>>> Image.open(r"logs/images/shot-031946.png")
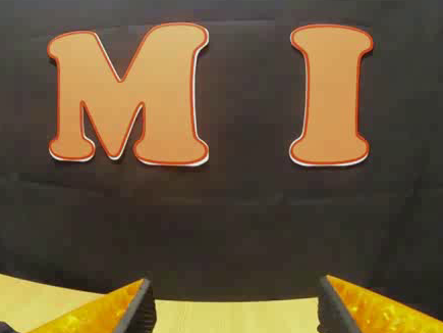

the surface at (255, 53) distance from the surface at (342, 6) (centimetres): 24.2
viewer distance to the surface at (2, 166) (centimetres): 66.3
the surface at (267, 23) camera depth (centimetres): 60.3
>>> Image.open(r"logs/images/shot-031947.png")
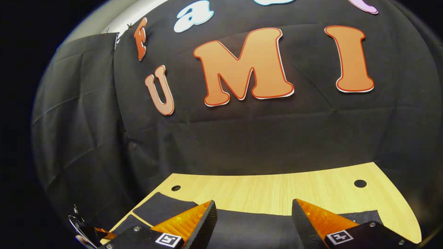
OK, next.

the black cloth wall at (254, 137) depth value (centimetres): 59.6
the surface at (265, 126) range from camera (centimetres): 56.1
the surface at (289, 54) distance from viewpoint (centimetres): 44.1
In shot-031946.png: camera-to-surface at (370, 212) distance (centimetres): 68.6
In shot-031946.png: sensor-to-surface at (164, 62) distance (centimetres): 61.8
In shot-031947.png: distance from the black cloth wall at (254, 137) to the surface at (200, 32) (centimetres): 58.5
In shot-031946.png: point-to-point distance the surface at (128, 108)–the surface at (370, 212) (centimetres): 58.8
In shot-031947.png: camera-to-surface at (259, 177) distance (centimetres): 64.3
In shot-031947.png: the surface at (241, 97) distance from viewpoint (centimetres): 55.9
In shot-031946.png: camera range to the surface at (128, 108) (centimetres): 63.7
